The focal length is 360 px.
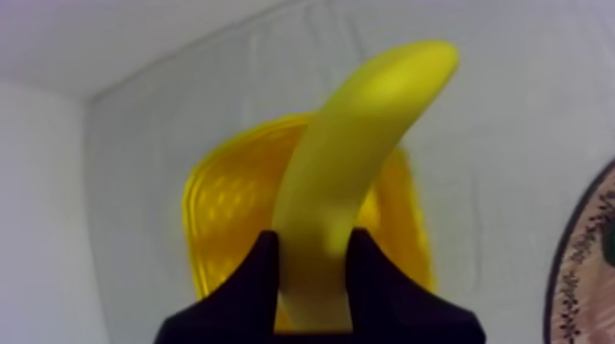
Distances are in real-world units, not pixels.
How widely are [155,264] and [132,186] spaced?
117mm

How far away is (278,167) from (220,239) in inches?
3.46

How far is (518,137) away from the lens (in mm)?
318

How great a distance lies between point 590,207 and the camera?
0.894ft

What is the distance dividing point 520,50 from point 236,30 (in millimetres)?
362

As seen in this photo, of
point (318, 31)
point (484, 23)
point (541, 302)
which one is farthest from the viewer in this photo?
point (318, 31)

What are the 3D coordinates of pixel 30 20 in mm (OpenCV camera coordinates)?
(-365, -204, 327)

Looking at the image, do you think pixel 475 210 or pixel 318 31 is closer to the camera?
pixel 475 210

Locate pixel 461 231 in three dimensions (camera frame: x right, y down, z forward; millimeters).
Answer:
(155, 58, 329)

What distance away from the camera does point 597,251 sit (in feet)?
0.880

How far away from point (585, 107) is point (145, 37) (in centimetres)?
56.4

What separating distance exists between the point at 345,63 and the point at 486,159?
189mm

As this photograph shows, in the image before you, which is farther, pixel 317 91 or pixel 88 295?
pixel 88 295

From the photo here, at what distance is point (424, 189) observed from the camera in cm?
35.0

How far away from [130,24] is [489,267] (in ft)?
1.722

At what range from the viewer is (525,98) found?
0.318 meters

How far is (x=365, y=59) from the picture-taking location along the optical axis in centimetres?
38.4

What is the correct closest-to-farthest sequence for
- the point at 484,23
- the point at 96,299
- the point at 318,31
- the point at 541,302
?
the point at 541,302 < the point at 484,23 < the point at 318,31 < the point at 96,299

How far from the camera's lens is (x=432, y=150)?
1.152ft

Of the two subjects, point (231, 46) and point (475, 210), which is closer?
point (475, 210)

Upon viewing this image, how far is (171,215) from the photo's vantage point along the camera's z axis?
1.423ft

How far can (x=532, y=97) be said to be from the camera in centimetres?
31.6

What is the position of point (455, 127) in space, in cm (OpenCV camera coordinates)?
(15.4, -4.9, 34.4)
